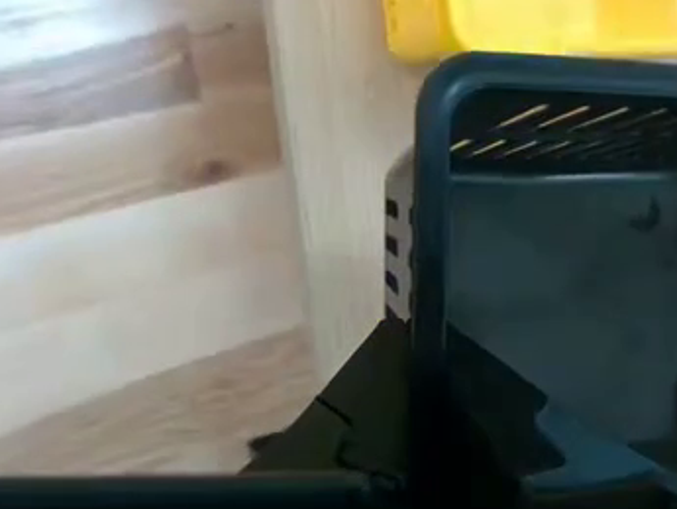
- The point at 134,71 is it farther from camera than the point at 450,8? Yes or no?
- yes
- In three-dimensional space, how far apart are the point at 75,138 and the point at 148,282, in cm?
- about 8 cm
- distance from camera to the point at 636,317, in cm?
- about 16 cm
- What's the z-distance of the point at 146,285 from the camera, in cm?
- about 33 cm
